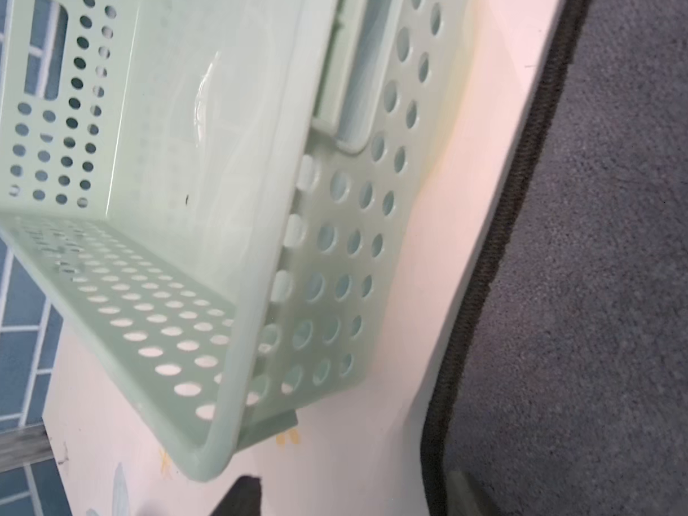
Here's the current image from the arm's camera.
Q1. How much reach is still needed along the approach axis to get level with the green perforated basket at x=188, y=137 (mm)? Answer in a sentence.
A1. The approach depth from the fingertips to the green perforated basket at x=188, y=137 is about 197 mm.

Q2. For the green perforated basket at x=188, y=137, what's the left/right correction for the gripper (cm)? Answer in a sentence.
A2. The left/right displacement of the green perforated basket at x=188, y=137 relative to the tool tip is 11.4 cm left.

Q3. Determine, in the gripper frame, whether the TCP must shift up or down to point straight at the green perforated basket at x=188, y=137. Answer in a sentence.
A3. To aim directly at the green perforated basket at x=188, y=137, the end effector must shift, in its own frame, up.

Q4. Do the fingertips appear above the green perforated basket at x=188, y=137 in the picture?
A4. No.

